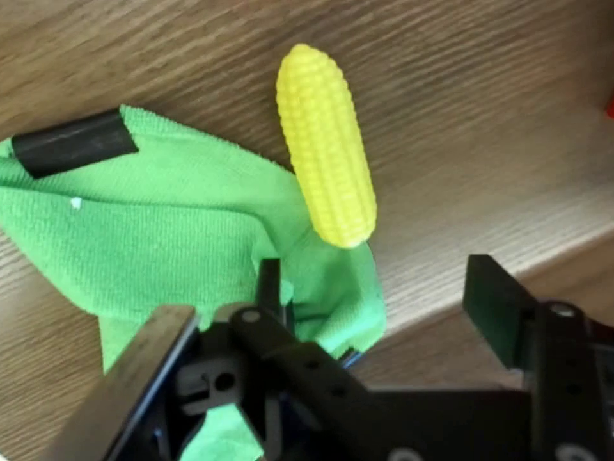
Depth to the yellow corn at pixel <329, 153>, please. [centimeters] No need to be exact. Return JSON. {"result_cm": 21}
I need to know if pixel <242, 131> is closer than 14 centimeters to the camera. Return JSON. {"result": false}
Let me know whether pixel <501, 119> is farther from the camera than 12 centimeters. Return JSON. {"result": true}
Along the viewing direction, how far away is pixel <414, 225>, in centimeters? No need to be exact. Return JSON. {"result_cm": 27}
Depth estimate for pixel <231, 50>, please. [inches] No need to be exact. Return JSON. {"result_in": 9}
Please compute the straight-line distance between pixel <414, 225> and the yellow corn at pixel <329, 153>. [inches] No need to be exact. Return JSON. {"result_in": 3}
